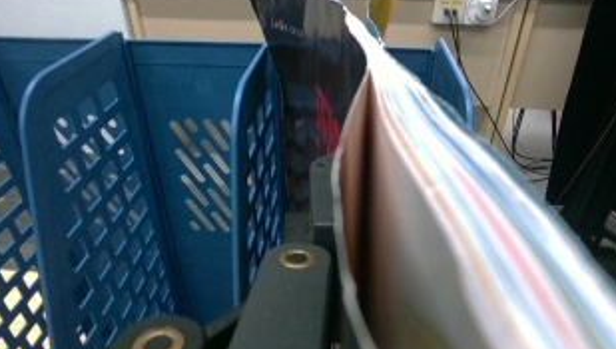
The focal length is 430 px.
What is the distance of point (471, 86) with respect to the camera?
129.9 cm

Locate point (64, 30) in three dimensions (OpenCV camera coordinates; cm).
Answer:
(-76.8, -45.4, 136.2)

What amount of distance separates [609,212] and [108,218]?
1.311 metres

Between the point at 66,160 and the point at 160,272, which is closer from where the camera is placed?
the point at 66,160

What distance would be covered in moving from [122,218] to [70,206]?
43 millimetres

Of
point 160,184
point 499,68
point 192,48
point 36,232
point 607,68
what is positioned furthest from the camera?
point 499,68

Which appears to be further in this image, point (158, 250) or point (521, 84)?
point (521, 84)

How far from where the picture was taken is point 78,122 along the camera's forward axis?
19.6 centimetres

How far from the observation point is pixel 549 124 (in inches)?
64.62

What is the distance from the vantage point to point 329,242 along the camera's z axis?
81 mm

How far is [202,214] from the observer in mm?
293

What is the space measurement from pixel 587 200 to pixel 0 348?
50.50 inches

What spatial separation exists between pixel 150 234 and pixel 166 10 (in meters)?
1.209

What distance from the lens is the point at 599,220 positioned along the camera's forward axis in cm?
117.8

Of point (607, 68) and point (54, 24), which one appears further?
point (54, 24)

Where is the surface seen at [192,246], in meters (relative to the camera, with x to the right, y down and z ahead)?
(-0.081, 0.051, 0.309)

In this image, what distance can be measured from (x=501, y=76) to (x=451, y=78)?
1263 millimetres

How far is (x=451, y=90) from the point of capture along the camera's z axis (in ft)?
0.574

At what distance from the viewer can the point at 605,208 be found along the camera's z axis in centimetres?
115.4

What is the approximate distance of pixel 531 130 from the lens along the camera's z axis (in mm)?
1659

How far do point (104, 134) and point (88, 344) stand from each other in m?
0.108

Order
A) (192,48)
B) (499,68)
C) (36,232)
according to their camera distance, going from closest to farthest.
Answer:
(36,232), (192,48), (499,68)

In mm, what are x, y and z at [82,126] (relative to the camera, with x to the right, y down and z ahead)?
(-104, -22, 200)
